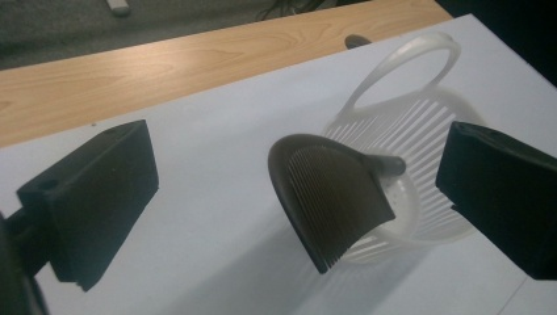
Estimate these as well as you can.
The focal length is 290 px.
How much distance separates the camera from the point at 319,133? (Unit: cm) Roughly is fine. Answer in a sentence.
The point at 319,133 sits 29 cm from the camera.
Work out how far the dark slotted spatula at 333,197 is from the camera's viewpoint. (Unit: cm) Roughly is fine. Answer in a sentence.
The camera's distance to the dark slotted spatula at 333,197 comes out to 11 cm.
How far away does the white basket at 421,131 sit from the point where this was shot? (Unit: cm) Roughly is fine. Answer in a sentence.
Measured from the camera, the white basket at 421,131 is 24 cm away.
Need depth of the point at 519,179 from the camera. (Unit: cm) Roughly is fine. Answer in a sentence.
In camera coordinates, the point at 519,179 has a depth of 6 cm.
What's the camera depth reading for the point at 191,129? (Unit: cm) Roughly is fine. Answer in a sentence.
The estimated depth of the point at 191,129 from the camera is 25 cm.
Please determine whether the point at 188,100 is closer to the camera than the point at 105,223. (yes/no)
no
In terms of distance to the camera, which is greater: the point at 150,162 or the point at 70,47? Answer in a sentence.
Of the two, the point at 150,162 and the point at 70,47, the farther is the point at 70,47.
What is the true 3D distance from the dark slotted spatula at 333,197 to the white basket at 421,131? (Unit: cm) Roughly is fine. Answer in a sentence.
Taking depth into account, the dark slotted spatula at 333,197 and the white basket at 421,131 are 17 cm apart.
